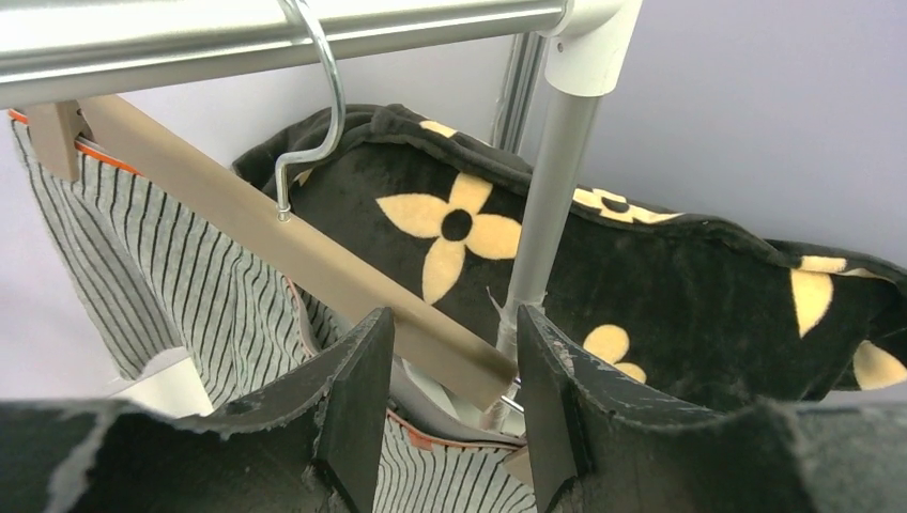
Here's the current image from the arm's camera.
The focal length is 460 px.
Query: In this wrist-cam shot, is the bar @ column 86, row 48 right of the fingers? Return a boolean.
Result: False
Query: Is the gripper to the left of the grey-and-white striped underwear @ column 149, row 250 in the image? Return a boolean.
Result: False
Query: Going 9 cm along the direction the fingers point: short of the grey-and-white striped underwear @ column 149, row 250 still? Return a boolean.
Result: False
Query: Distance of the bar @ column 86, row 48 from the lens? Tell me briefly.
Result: The bar @ column 86, row 48 sits about 8.6 cm away.
